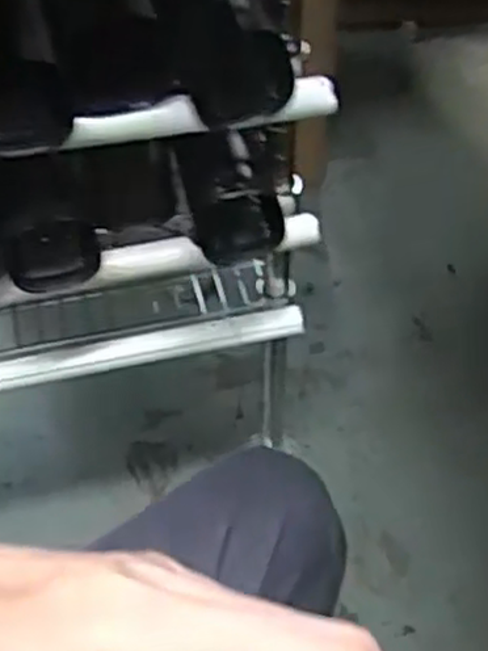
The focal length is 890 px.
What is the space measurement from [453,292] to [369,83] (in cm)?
55.3

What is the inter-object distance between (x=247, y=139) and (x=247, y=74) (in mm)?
57

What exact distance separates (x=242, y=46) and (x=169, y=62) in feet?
0.153

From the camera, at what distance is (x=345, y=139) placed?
64.31 inches

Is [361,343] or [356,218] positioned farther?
[356,218]

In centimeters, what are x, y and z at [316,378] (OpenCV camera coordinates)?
(9.6, 7.0, 116.2)

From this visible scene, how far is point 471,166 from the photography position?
1.599 m

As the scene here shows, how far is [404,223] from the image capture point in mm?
1603

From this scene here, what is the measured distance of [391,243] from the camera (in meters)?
1.596

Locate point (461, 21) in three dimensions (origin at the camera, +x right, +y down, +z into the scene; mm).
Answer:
(384, -536, 1569)

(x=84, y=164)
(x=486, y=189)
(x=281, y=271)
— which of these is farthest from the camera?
(x=486, y=189)

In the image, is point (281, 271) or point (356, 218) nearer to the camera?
point (281, 271)

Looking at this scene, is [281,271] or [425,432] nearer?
[281,271]

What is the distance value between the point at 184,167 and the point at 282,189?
0.328ft

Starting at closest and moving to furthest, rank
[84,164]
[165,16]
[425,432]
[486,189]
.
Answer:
[165,16] → [84,164] → [425,432] → [486,189]

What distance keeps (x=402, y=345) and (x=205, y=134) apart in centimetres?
65.4

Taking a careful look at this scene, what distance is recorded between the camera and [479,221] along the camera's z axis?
5.052ft

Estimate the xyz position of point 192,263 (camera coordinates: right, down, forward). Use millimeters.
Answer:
(-39, -47, 688)

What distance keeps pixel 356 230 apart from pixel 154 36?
1.077 metres

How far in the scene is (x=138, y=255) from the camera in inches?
26.96

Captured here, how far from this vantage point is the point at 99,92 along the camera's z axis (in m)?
0.587

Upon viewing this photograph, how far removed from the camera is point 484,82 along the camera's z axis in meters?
1.637

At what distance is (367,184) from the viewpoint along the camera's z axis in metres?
1.629
